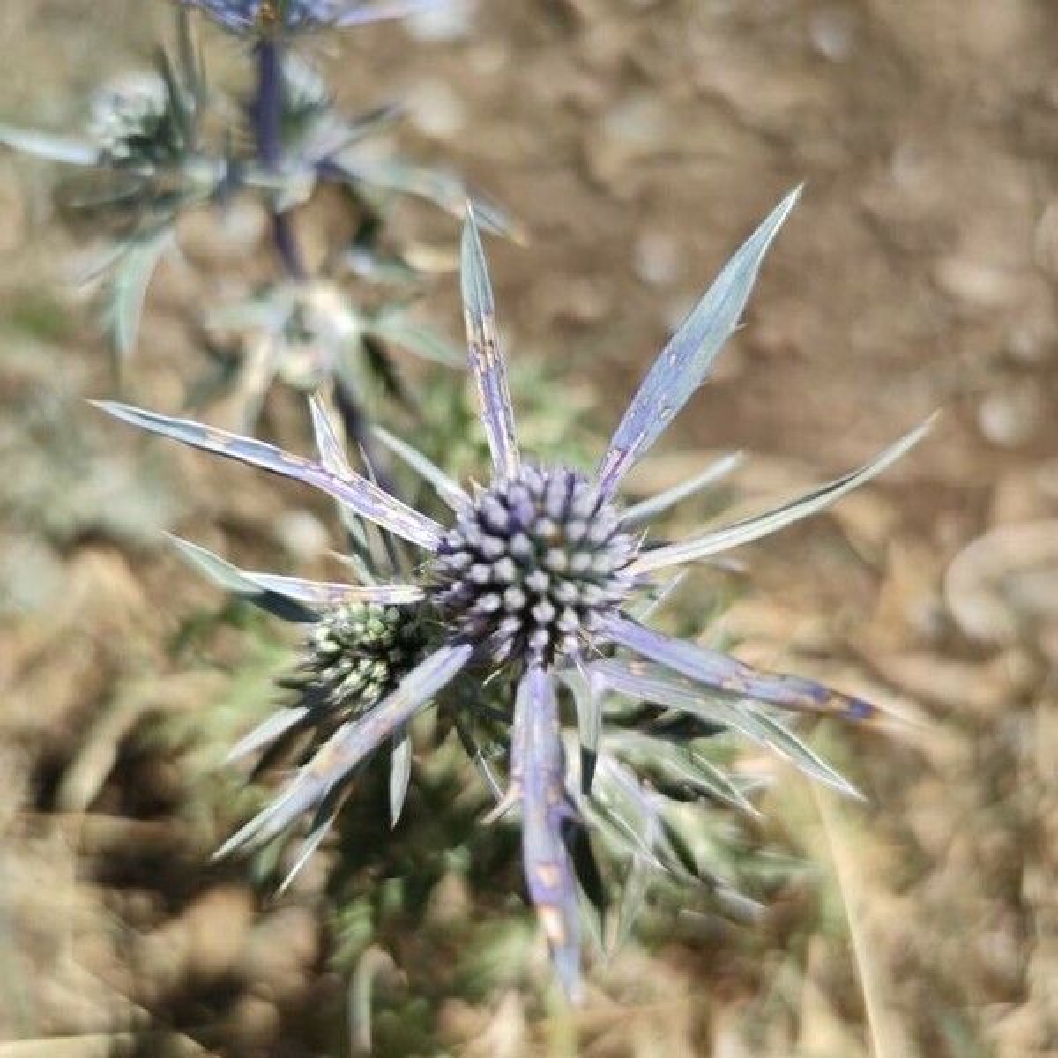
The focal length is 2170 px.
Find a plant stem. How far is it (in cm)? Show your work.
Location: (274, 145)
Endpoints: (261, 37), (293, 277)
Apparent span = √((293 - 261)² + (277 - 37)²) = 242 px
Actual span ≈ 2.3 cm
Depth = focal length × actual span / apparent span = 2170 × 2.3 / 242 = 20.6 cm
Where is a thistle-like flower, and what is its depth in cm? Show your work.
Location: (542, 595)
Endpoints: (309, 841), (796, 193)
Apparent span = √((796 - 309)² + (841 - 193)²) = 811 px
Actual span ≈ 6.2 cm
Depth = focal length × actual span / apparent span = 2170 × 6.2 / 811 = 16.6 cm
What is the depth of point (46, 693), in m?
0.26
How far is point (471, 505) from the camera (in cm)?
17.2
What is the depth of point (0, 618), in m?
0.27
